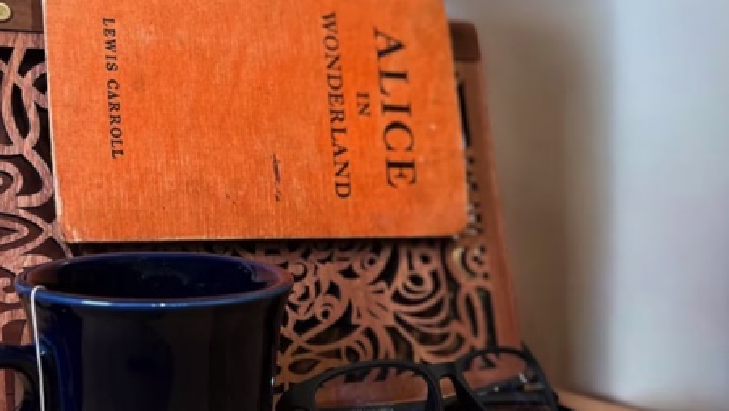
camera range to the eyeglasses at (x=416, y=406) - 586 millimeters
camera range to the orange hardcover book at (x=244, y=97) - 591 millimeters
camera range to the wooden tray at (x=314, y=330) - 602 millimeters
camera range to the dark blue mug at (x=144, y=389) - 453 millimeters
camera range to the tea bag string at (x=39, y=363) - 466 millimeters
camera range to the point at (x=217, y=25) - 590 millimeters
